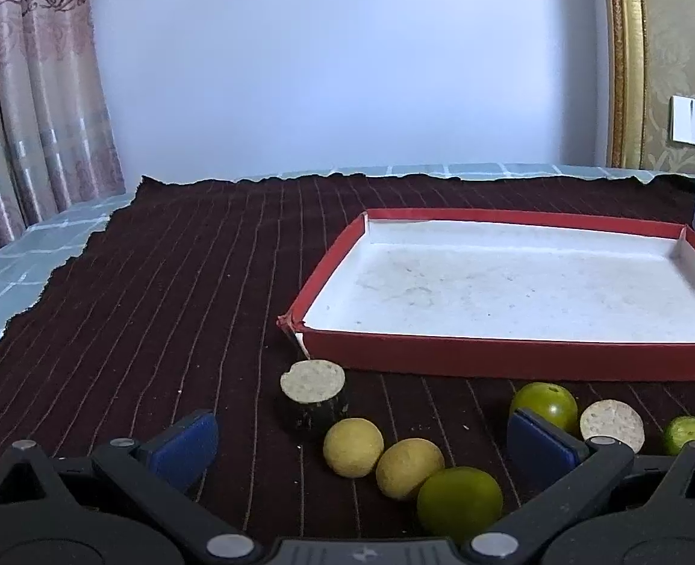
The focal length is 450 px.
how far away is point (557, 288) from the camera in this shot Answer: About 31.9 cm.
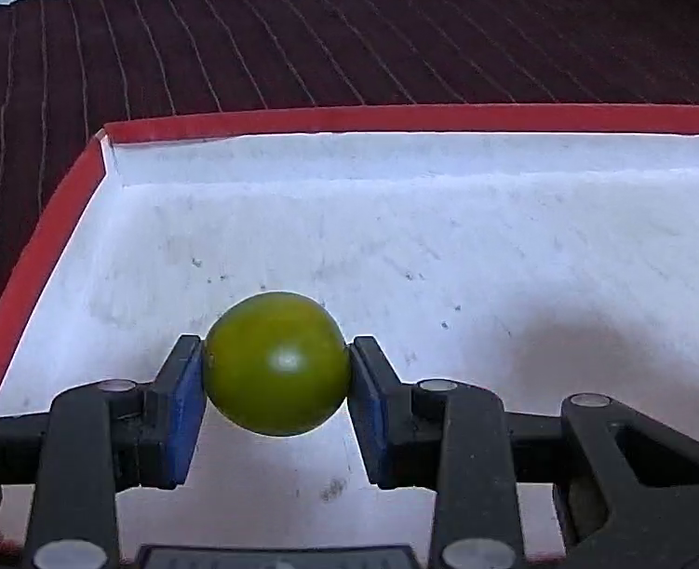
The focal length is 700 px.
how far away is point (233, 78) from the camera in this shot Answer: About 37.4 cm.
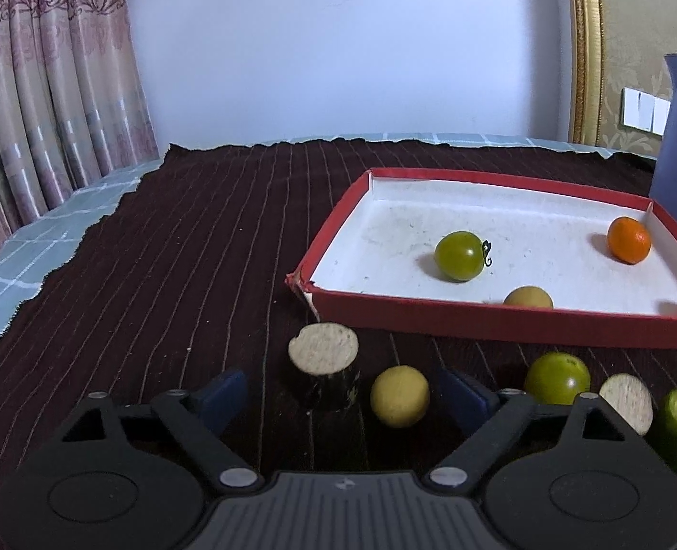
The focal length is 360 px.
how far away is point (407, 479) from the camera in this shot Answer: About 5.8 cm.
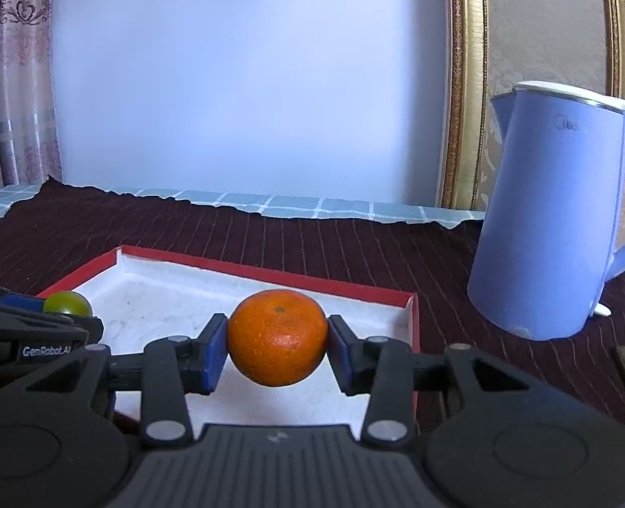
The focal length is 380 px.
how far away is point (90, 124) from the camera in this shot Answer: About 97.9 cm.
